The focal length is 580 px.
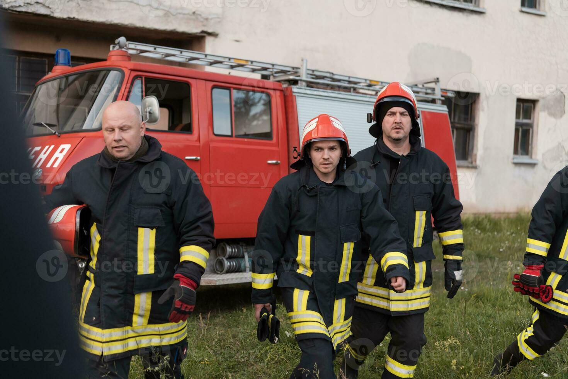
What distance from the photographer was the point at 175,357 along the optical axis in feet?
10.6

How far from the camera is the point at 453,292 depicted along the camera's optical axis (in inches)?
155

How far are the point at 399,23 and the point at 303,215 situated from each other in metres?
10.1

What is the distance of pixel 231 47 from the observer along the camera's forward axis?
10.1m

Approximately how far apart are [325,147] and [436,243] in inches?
269

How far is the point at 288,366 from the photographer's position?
14.9 feet

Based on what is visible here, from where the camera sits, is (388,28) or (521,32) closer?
(388,28)

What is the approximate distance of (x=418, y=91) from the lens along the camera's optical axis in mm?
8586

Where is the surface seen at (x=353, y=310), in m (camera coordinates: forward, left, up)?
(3.92, -0.47, -0.82)

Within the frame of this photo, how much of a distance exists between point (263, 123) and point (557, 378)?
12.9 ft

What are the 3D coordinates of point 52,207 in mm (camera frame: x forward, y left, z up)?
(3074, 1229, -95)

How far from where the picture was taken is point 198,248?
3.04 meters

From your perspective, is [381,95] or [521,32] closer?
[381,95]

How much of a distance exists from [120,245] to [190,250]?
1.17 ft

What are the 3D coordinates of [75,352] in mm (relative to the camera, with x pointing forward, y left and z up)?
(834, 300, -235)

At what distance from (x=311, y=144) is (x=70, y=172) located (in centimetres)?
141

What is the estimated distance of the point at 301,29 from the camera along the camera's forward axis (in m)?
10.9

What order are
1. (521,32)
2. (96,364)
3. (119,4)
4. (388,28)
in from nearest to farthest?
(96,364)
(119,4)
(388,28)
(521,32)

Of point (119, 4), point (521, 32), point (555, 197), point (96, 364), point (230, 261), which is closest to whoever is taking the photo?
point (96, 364)

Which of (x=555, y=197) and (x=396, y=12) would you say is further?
(x=396, y=12)

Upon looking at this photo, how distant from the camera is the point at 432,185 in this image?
12.8 feet

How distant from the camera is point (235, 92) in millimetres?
6426

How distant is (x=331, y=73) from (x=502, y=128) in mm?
8235
